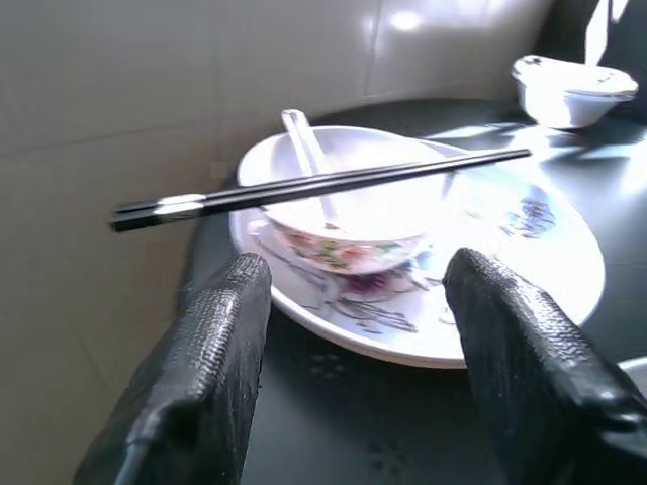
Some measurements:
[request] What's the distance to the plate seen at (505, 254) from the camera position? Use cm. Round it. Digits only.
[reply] 25
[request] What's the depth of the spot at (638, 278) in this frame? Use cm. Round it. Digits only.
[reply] 24
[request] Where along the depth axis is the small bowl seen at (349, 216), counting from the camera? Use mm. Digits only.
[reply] 255
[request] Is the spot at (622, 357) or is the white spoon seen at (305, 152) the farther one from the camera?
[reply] white spoon seen at (305, 152)
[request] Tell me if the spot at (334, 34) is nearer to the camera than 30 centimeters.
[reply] no
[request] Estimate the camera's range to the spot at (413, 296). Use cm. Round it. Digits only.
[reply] 22
